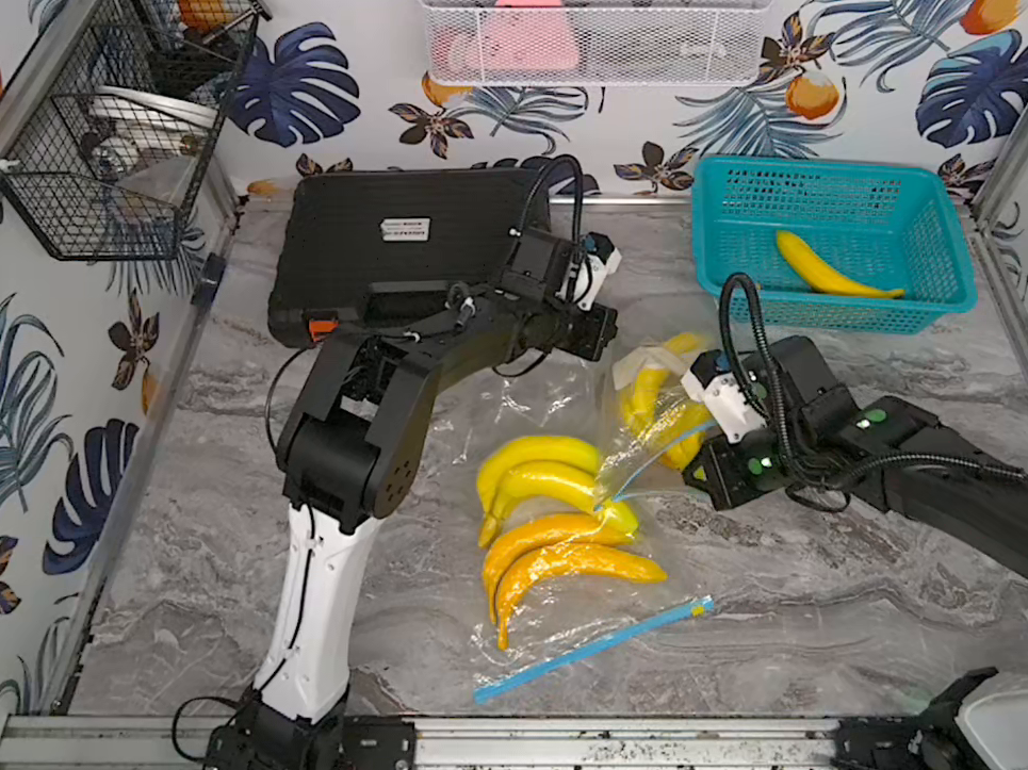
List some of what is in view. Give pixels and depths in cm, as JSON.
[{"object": "pink triangular item", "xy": [528, 20], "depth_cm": 93.9}, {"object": "black wire basket", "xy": [100, 145], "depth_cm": 85.1}, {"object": "aluminium front rail", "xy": [469, 767], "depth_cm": 77.1}, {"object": "black plastic tool case", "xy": [395, 244], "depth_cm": 109.2}]
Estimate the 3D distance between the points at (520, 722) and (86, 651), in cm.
46.9
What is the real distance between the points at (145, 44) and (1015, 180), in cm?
121.2
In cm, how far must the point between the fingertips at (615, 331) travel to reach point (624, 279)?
13.7
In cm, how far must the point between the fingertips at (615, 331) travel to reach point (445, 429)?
25.1
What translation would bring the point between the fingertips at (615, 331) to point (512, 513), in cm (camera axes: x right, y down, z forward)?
-12.5, 20.4, -11.8
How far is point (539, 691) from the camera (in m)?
0.810
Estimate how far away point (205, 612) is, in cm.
85.4
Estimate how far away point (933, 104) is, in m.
1.139
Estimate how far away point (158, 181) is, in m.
0.833
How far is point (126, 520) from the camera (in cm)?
95.8
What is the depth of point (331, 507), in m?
0.600
